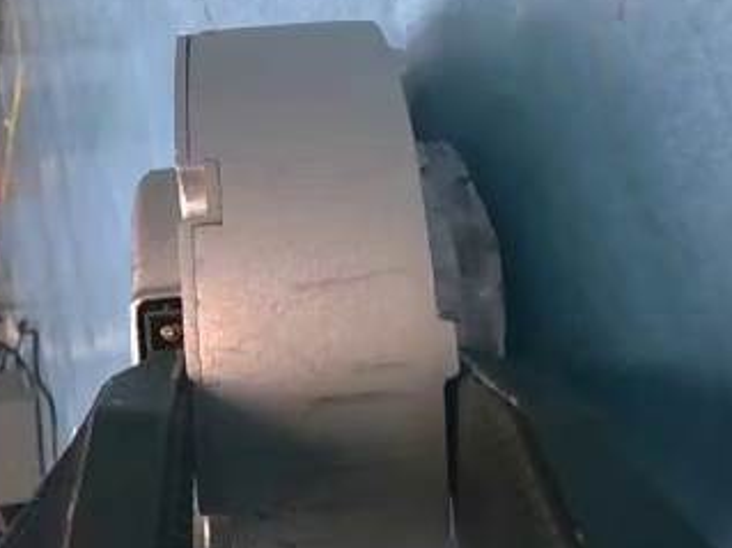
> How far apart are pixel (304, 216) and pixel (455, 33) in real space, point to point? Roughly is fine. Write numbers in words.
five centimetres
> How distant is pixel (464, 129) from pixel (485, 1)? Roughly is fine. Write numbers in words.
two centimetres
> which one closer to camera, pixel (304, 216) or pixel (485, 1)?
pixel (304, 216)
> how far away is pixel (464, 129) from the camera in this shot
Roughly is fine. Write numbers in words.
thirteen centimetres
